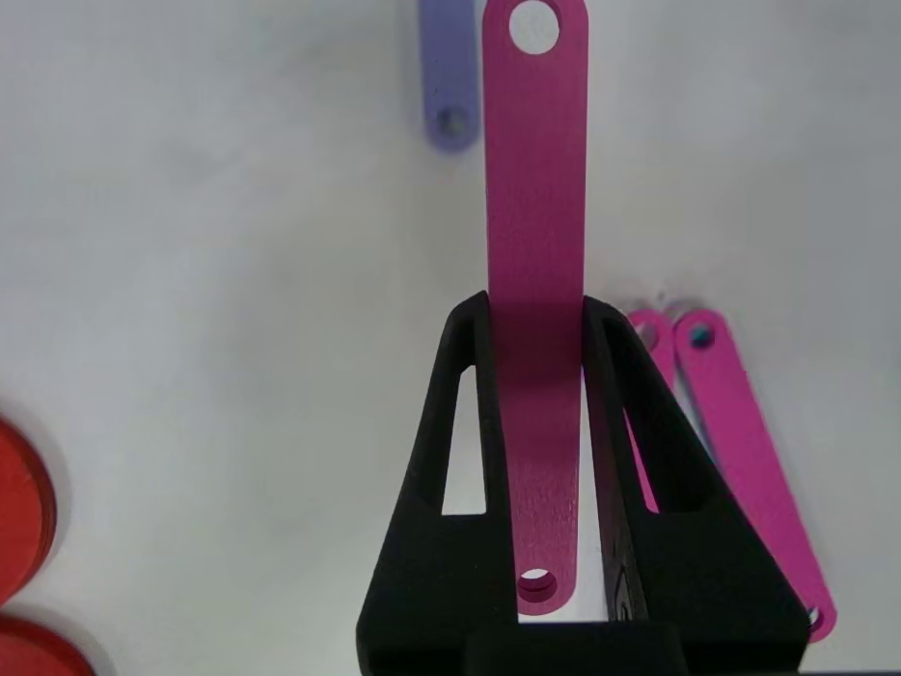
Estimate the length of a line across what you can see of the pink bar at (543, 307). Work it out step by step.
Real size ≈ 1.8 cm
Edges: (489, 307), (582, 307)
Apparent size = 582 − 489 = 93 px
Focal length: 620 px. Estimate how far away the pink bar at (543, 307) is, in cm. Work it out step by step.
Depth = focal length × real size ÷ apparent size = 620 × 1.8 ÷ 93 = 12.0 cm
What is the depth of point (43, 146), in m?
0.190
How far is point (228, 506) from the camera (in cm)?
20.2
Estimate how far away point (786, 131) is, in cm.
21.7
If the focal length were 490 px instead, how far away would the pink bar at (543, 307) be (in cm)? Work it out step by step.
Depth = focal length × real size ÷ apparent size = 490 × 1.8 ÷ 93 = 9.5 cm
